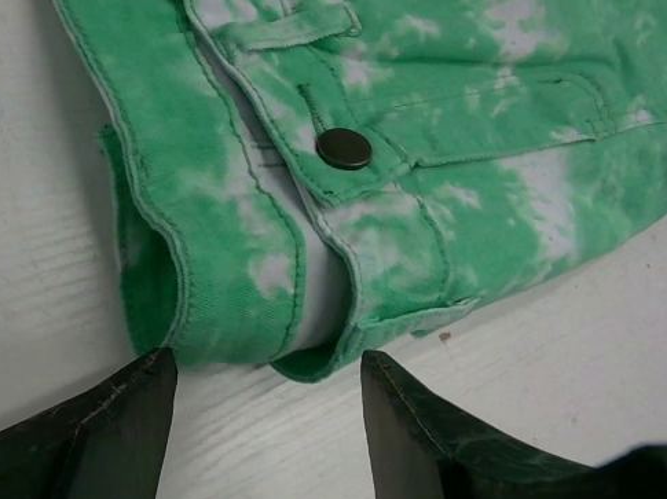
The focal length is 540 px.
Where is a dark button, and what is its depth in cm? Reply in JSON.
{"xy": [344, 147], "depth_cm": 17.4}
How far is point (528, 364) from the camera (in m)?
0.268
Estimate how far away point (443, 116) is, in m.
0.207
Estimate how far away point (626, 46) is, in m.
0.263
